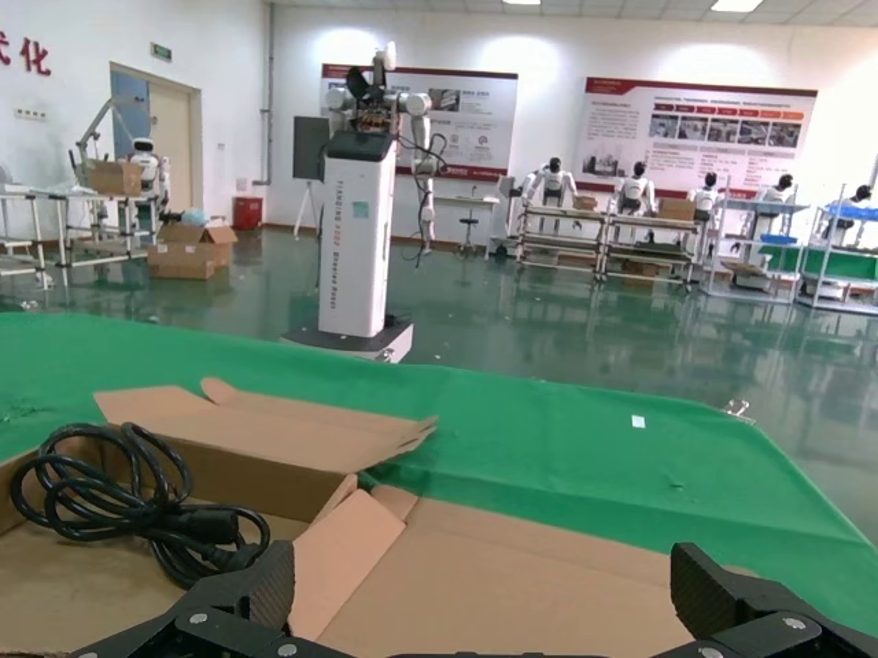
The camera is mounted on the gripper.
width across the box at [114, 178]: 0.3 meters
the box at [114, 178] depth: 4.6 meters
